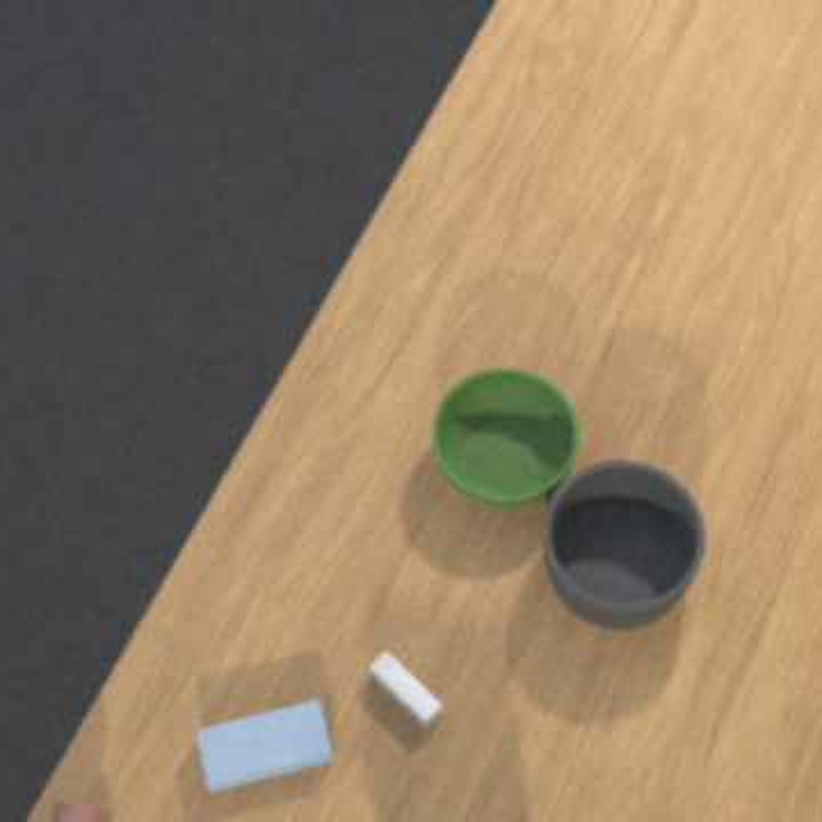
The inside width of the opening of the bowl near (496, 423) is 0.09 m.
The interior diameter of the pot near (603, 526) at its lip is 0.10 m.
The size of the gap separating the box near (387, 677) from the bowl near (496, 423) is 0.12 m.
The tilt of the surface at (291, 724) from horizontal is 0 degrees.
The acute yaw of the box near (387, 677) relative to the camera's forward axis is 42 degrees.
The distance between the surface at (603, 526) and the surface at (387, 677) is 0.18 m.
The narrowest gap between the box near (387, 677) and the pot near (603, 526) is 0.11 m.
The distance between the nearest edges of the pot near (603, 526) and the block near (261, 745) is 0.17 m.
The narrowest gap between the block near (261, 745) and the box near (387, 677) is 0.04 m.
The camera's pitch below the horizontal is 63 degrees.
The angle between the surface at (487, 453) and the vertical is 90 degrees.
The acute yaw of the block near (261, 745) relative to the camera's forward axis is 79 degrees.
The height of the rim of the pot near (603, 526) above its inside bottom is 0.05 m.
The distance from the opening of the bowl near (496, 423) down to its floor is 0.03 m.
